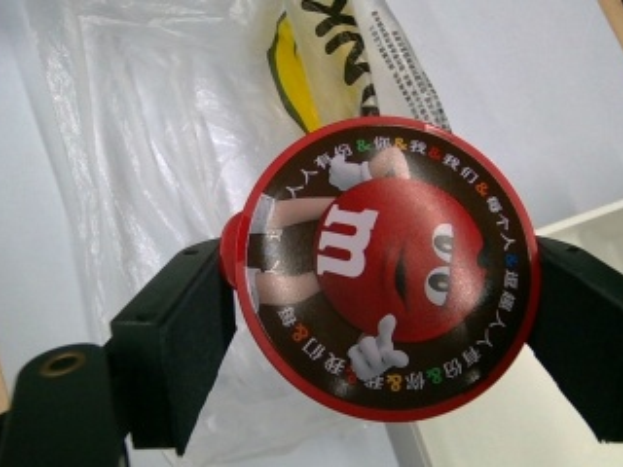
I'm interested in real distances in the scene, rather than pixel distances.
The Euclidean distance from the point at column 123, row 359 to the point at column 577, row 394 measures 3 inches.
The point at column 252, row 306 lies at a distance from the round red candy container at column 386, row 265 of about 1 inch.
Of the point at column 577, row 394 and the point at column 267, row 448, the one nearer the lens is the point at column 577, row 394.
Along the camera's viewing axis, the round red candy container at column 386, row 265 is 3 inches out.
